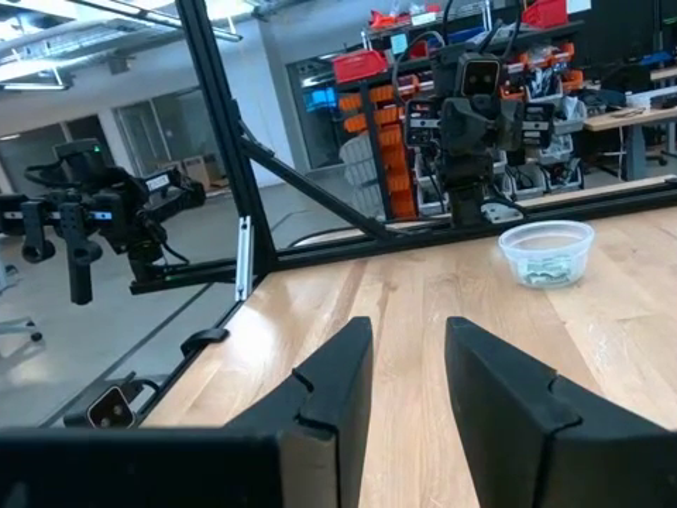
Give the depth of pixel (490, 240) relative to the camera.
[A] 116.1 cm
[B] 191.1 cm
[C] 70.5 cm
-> C
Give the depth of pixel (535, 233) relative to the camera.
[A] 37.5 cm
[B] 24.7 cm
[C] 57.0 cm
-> C
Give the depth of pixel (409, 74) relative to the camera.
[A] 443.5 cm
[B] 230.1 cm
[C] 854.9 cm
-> B
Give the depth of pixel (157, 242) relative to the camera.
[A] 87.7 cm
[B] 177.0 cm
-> A
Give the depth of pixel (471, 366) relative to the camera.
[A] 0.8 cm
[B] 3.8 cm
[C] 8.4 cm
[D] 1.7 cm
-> C
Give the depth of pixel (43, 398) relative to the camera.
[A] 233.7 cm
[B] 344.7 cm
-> A
